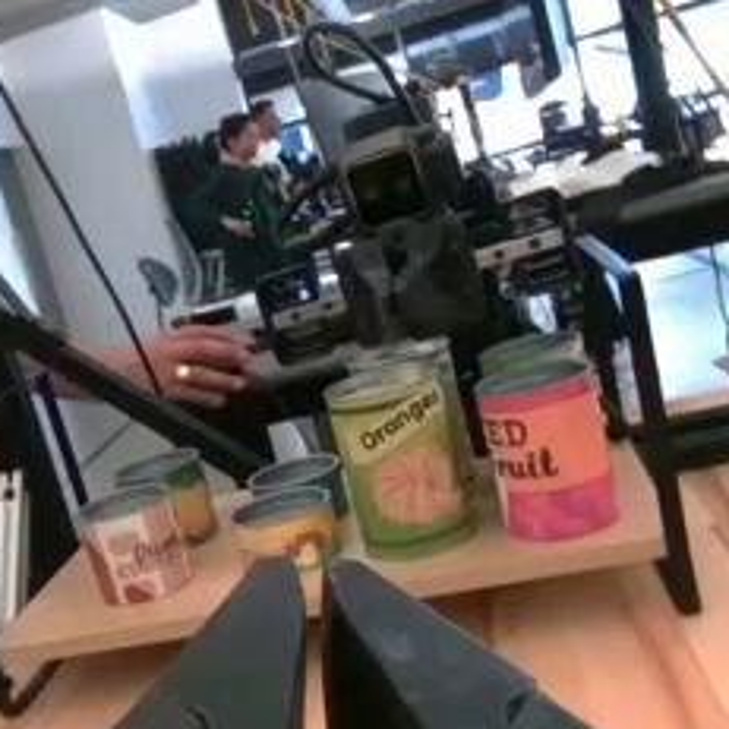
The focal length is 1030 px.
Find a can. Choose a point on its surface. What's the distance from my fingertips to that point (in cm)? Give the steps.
Where the fingertips would meet: pixel (319, 598), depth: about 10.9 cm
Can: pixel (541, 399), depth: about 53.4 cm
Ahead = object depth - fingertip depth = 53.4 - 10.9 = 42.5 cm
Right of the fingertips: about 15.7 cm
Down from the fingertips: about -3.1 cm
Straight-line distance = sqrt(ahead^2 + right^2 + down^2) = sqrt(42.5^2 + 15.7^2 + (-3.1)^2) = 45.4 cm
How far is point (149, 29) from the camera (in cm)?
541.6
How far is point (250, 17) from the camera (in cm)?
541.0
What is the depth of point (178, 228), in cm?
550.4
